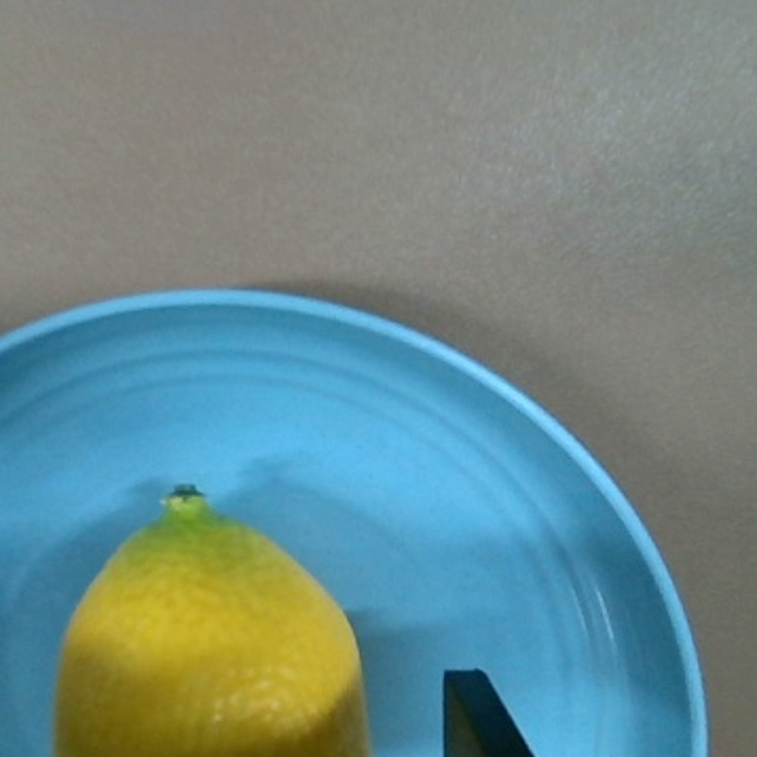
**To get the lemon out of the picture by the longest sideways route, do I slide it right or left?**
Right.

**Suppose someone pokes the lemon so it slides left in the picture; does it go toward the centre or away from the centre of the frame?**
Away from the centre.

